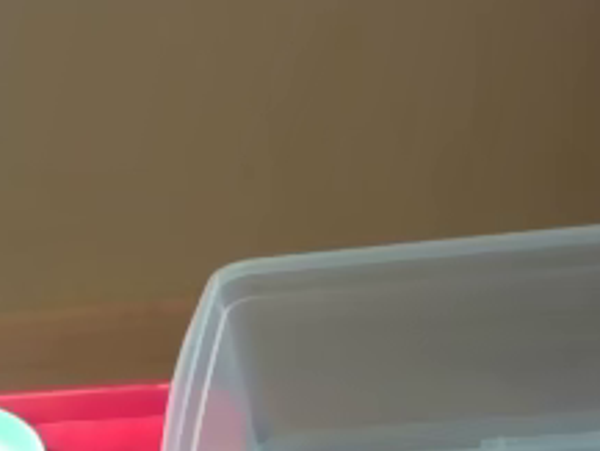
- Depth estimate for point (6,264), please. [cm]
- Around 62.6 centimeters
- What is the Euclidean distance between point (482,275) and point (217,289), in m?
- Around 0.111 meters
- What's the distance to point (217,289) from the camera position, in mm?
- Around 369 millimeters
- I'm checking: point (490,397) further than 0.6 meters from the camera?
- Nope
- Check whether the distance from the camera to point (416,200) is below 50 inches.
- Yep
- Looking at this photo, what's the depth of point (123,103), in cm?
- Around 58.5 centimeters
